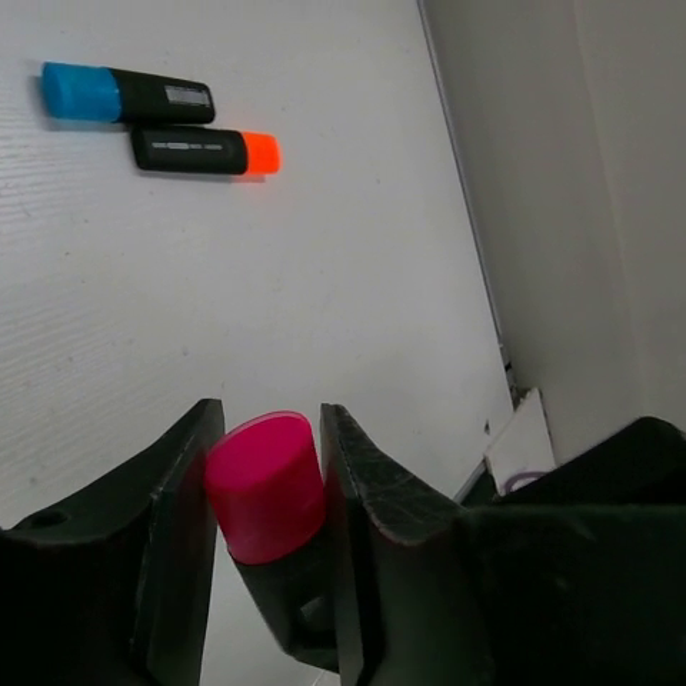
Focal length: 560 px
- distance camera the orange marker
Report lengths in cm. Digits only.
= 30.3
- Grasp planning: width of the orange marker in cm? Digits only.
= 2.5
